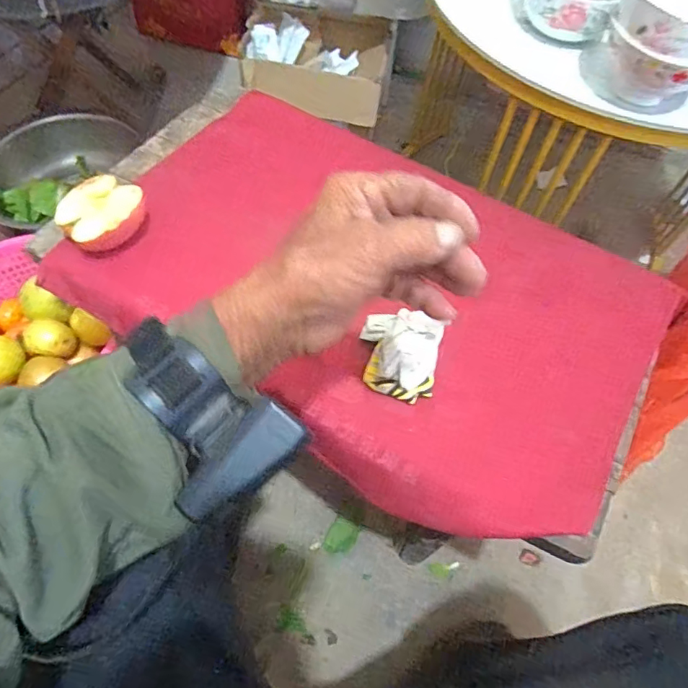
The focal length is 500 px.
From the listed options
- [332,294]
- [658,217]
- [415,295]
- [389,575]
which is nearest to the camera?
[332,294]

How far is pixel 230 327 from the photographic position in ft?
0.827

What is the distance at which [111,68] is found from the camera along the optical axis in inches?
43.83

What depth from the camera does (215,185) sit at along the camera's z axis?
2.375 ft

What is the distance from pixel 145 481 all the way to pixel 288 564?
52.9cm

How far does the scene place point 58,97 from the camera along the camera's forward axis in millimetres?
1070

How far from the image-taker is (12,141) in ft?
3.166

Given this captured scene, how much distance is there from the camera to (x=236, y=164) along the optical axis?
0.733m

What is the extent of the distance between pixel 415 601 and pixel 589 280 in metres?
0.490

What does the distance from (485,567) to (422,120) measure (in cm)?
95.7

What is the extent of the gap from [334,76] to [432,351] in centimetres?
76.4

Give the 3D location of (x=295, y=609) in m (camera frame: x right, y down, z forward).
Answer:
(-0.067, 0.363, 0.683)

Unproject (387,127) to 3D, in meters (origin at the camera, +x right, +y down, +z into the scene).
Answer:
(0.106, -0.525, 1.211)

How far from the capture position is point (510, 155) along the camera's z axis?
66.9cm

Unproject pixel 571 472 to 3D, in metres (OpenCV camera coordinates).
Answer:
(0.221, 0.124, 0.484)

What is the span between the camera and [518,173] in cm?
67.9

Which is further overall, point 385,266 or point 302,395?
point 302,395

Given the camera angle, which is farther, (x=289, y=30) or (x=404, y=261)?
(x=289, y=30)

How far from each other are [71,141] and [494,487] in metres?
1.067

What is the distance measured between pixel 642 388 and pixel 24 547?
0.565 metres

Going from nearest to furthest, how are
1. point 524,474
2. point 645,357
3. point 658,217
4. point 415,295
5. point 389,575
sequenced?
point 415,295 < point 524,474 < point 645,357 < point 389,575 < point 658,217

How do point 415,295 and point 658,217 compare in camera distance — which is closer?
point 415,295

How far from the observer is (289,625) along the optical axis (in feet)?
2.209
